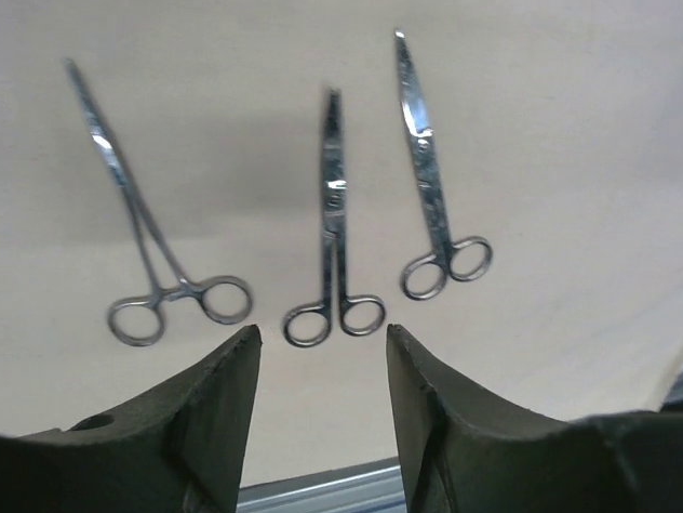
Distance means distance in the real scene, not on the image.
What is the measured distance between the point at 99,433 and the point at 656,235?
30.2 centimetres

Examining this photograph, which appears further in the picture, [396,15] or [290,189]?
[290,189]

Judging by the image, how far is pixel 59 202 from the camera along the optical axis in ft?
0.52

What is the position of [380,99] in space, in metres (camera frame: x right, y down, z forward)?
(0.016, -0.062, 0.167)

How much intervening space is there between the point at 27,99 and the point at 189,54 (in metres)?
0.05

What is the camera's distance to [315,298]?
21.7cm

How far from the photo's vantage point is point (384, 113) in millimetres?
171

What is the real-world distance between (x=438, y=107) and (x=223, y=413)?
0.467 ft

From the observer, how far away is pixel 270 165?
0.17 metres

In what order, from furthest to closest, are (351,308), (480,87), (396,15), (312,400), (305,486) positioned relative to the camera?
(305,486)
(312,400)
(351,308)
(480,87)
(396,15)

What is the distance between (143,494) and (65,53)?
137 millimetres

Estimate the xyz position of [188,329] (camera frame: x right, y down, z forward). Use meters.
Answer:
(-0.075, 0.036, 0.208)

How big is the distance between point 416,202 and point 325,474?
228 mm

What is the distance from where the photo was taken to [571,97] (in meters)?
0.19

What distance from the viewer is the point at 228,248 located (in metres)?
0.19

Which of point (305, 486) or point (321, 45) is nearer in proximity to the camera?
point (321, 45)

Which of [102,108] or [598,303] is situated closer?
[102,108]

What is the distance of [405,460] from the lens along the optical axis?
0.11 metres

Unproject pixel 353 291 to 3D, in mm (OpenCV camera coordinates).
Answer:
(7, 18, 221)

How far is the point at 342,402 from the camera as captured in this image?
10.66 inches

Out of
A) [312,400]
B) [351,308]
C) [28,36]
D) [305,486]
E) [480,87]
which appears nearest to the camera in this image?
[28,36]

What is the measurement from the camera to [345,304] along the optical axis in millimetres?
224

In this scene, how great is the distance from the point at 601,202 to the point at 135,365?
0.26m
